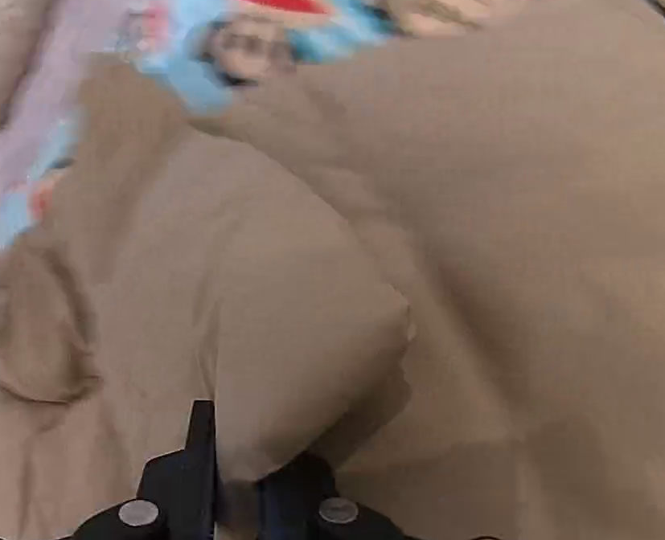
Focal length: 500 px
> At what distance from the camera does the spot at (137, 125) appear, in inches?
7.9 inches.
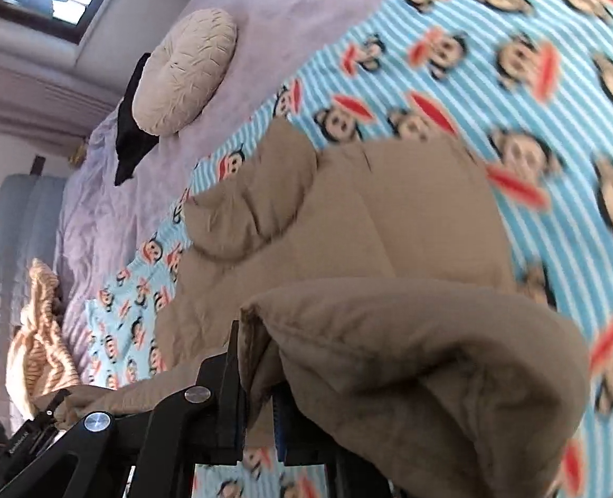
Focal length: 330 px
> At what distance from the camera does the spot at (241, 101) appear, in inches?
22.5 inches.
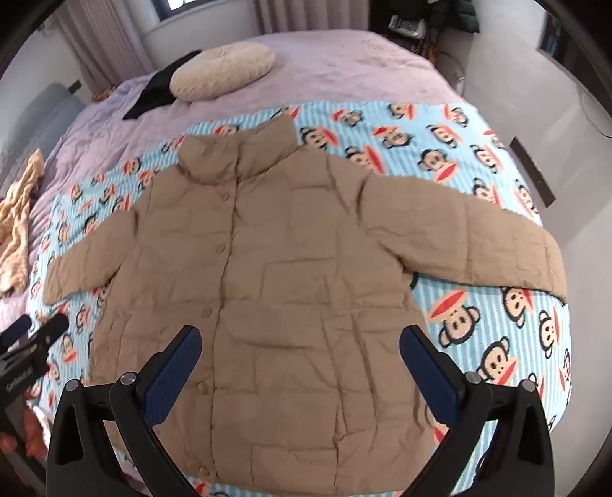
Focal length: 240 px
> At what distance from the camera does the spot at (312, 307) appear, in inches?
11.6 inches.
